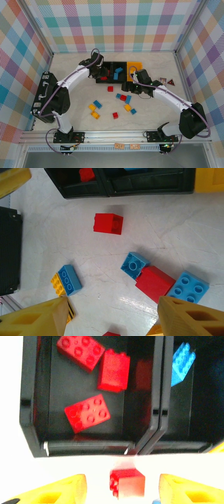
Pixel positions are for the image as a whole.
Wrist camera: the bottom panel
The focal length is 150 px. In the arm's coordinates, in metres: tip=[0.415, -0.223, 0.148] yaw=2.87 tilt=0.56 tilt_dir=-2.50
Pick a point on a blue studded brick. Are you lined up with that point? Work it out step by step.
Blue studded brick: at (182, 361)
Spot straight below the gripper: (94, 453)
Offset right in the picture ≈ 0.123 m
Offset up in the picture ≈ 0.119 m
Picture right, in the arm's axes = (cos(yaw), sin(yaw)) = (cos(2.87), sin(2.87)) = (-0.963, 0.268)
Picture up, in the arm's axes = (-sin(yaw), cos(yaw)) = (-0.268, -0.963)
Move = offset right * picture right + offset up * picture up = 0.123 * (-0.963, 0.268) + 0.119 * (-0.268, -0.963) = (-0.150, -0.082) m
Target = tip + move = (0.415, -0.223) + (-0.150, -0.082) = (0.265, -0.305) m
Length of the move = sqrt((-0.150)^2 + (-0.082)^2) = 0.171 m
Lined up (within 0.02 m)? 0.171 >= 0.02, so no
